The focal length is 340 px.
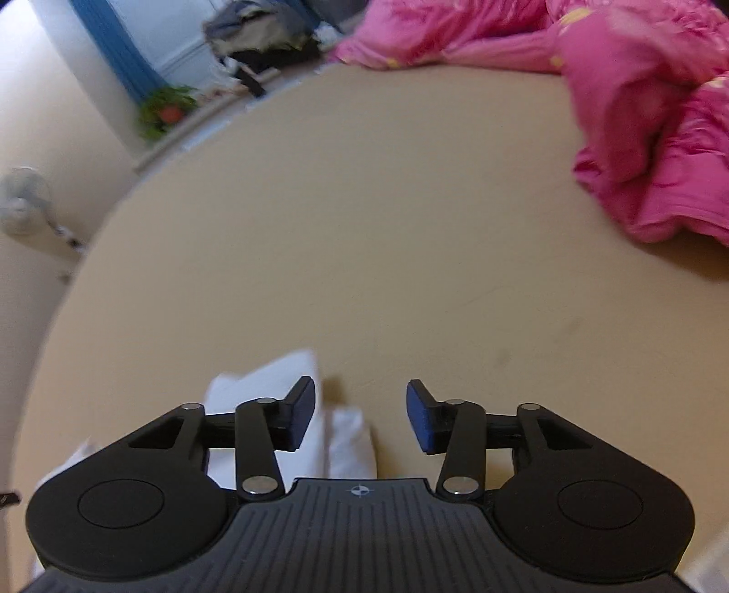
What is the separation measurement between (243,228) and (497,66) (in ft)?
1.964

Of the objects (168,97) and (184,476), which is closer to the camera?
(184,476)

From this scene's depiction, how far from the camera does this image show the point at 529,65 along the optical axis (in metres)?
0.478

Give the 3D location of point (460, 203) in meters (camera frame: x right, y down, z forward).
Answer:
(0.099, -0.103, 0.321)

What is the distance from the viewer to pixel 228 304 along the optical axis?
1.165 ft

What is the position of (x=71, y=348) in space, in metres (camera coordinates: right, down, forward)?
(-0.603, 0.087, 0.510)

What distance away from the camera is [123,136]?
1420 millimetres

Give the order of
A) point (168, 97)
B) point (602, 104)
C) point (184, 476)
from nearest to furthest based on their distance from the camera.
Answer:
point (184, 476), point (602, 104), point (168, 97)

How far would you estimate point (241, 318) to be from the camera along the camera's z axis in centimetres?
33.2

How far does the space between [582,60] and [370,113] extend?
478 mm

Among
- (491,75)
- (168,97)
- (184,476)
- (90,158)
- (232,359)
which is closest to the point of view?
(184,476)

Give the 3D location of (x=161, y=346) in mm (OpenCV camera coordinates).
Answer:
(-241, 48, 359)

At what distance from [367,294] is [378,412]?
107mm

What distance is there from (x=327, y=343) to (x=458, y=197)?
19.8cm

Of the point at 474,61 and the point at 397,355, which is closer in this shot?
the point at 397,355

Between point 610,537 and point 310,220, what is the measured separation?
1.327 ft

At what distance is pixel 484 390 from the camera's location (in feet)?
0.670

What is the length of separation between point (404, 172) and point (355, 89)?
1.705 feet

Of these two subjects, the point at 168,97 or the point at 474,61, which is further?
the point at 168,97

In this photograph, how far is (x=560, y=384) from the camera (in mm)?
185

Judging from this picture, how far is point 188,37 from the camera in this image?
5.235 ft

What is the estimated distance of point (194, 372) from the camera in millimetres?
309

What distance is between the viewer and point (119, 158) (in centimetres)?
143.1
